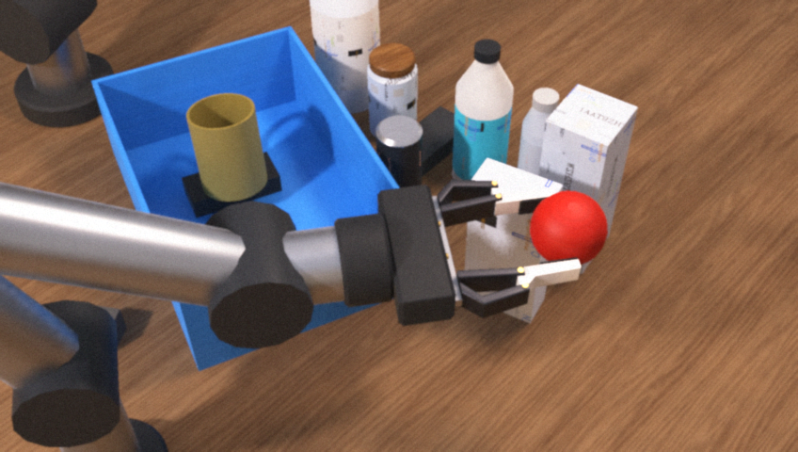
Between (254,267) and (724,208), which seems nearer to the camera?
(254,267)

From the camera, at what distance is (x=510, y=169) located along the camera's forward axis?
0.951 meters

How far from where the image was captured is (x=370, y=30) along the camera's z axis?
1211mm

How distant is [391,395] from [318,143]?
0.400 meters

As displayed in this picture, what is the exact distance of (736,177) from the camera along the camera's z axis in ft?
3.935

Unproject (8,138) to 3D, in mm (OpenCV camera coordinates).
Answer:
(-522, -116, 1264)

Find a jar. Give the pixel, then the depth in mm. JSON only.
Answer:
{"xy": [391, 83], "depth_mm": 1172}

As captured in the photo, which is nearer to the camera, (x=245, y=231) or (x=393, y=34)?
(x=245, y=231)

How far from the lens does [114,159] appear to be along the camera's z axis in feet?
4.048

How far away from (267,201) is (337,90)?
193 mm

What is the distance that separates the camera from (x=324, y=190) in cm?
118.6

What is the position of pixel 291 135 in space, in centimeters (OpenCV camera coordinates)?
(-14.4, -12.1, 125.9)

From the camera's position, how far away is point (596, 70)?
1.352m

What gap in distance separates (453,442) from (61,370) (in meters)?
0.394

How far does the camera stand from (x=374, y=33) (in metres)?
1.221

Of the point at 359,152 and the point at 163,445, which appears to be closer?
the point at 163,445

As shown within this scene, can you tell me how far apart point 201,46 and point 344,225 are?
2.402 feet

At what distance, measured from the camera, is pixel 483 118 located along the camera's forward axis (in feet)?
3.597
